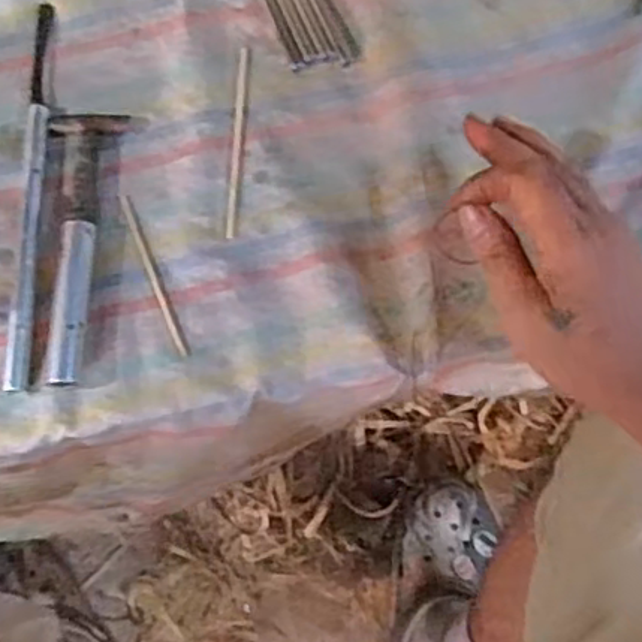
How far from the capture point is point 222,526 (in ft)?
3.17

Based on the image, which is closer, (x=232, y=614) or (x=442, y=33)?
(x=442, y=33)

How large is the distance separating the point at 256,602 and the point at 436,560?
199mm

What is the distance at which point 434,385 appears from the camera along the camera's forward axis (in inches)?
18.57

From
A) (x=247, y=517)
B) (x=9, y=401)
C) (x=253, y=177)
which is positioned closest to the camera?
(x=9, y=401)

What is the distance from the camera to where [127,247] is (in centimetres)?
48.4

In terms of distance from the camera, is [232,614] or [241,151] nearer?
[241,151]

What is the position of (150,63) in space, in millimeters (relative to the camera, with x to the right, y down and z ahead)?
(-102, -154, 510)

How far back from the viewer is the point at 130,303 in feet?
1.56

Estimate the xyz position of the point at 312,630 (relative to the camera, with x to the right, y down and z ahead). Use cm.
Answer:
(-1.0, 32.6, 94.7)

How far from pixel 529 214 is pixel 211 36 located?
0.23 metres

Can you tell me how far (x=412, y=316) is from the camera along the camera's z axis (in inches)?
18.74

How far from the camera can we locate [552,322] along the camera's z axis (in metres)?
0.40

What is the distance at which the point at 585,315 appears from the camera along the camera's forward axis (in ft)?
1.28

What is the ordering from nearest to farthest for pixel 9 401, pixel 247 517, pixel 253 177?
pixel 9 401 < pixel 253 177 < pixel 247 517

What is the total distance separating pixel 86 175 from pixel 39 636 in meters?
0.26

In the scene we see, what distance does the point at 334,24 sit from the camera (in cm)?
52.2

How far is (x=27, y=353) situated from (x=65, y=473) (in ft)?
0.29

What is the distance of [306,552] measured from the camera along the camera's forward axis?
94.4cm

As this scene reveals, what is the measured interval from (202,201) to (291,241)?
56 mm

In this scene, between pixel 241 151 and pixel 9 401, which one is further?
pixel 241 151

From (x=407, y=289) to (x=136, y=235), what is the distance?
0.15 metres

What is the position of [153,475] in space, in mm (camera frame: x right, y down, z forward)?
(-98, 90, 514)
